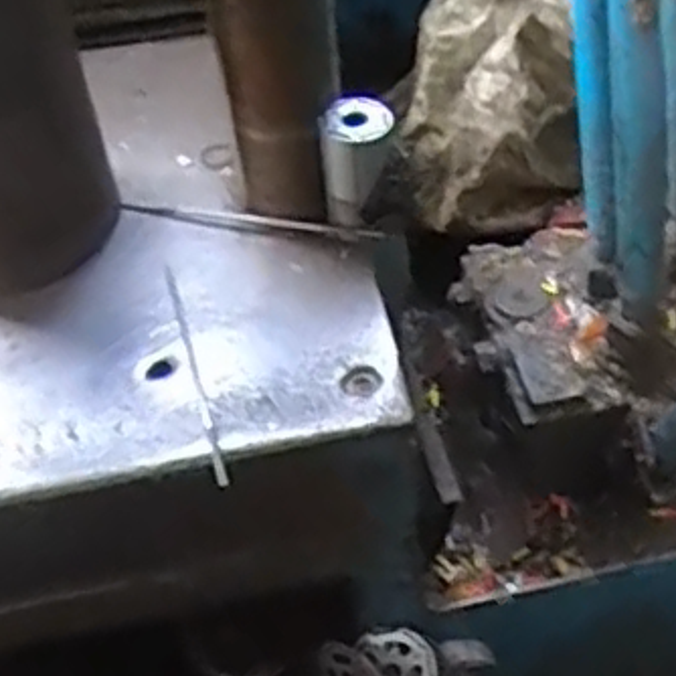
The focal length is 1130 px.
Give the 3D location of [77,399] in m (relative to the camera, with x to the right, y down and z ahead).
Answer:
(-0.129, 0.031, 0.578)

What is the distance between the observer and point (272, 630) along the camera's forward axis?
2.519ft

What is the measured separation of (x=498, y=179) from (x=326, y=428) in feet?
0.975

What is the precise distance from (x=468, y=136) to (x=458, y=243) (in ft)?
0.262

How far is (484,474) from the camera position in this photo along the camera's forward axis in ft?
2.352

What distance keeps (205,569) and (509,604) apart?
20.5 cm

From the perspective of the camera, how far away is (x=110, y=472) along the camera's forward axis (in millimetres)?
543

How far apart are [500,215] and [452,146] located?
0.194ft

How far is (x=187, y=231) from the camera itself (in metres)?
0.657

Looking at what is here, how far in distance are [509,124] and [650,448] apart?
0.808ft

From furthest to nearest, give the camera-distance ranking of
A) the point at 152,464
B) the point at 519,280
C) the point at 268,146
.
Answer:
the point at 519,280
the point at 268,146
the point at 152,464

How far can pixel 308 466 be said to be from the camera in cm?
55.7

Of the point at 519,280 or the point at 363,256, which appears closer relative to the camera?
the point at 363,256

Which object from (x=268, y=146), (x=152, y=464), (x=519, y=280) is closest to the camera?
(x=152, y=464)

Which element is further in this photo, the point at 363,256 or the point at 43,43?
the point at 363,256

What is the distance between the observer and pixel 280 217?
2.138 feet

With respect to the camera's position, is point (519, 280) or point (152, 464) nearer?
point (152, 464)

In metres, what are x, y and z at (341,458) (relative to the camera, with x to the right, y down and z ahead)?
(0.002, 0.059, 0.556)

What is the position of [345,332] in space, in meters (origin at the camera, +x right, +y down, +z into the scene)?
(0.004, -0.003, 0.594)

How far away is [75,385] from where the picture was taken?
59.2 centimetres

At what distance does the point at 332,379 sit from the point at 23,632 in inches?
8.38

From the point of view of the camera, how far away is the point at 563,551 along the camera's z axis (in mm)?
698

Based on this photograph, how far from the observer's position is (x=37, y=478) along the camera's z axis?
547 millimetres
